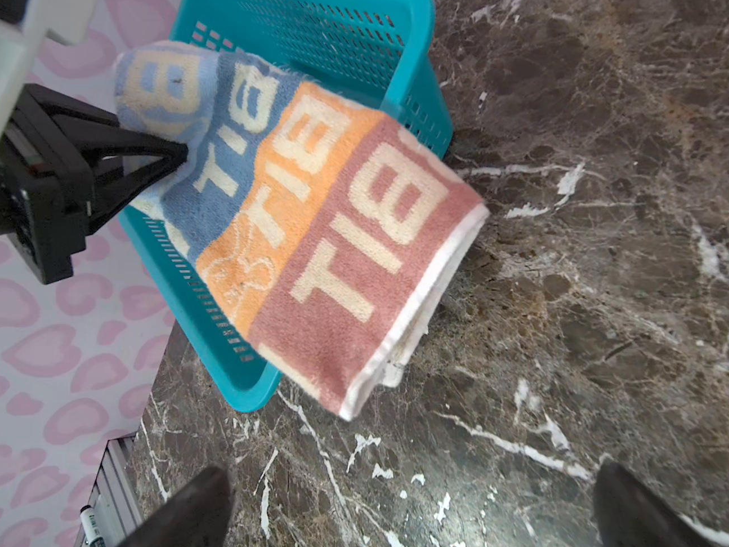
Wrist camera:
I want to know how far the point at (424, 195) is from the camera. Report lengths in centimeters. Number only.
Answer:
19.4
What's the distance from my viewpoint to the point at (188, 94) in centimeters? Number only.
Answer:
25.1
Please tell me the depth of the point at (409, 113) as seen from the camera. Report lengths in centimeters. Number only.
Answer:
23.0
